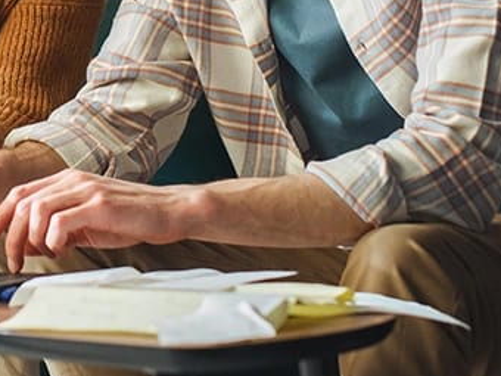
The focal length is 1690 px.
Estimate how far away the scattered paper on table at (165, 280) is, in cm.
132.3
